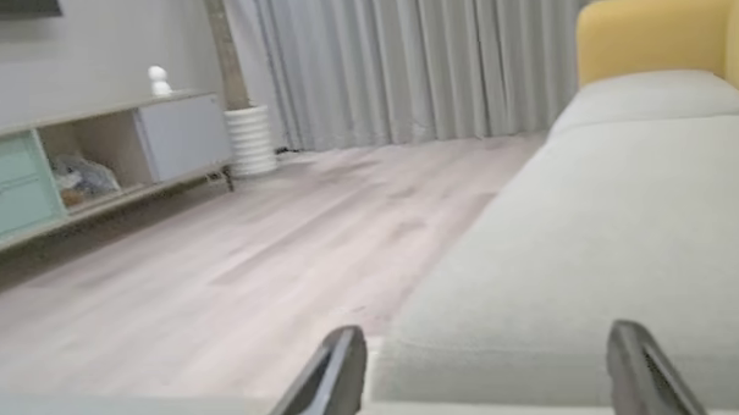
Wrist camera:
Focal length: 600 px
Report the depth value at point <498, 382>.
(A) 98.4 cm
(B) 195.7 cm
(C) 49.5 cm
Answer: C
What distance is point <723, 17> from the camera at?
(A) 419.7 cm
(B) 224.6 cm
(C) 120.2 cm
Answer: B
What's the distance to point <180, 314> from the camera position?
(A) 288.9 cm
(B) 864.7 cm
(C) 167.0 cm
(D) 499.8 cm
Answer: C
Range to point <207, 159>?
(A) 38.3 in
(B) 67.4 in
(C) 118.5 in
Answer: C
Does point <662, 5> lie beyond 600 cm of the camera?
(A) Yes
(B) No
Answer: B
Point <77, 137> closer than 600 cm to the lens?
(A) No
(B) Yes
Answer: B
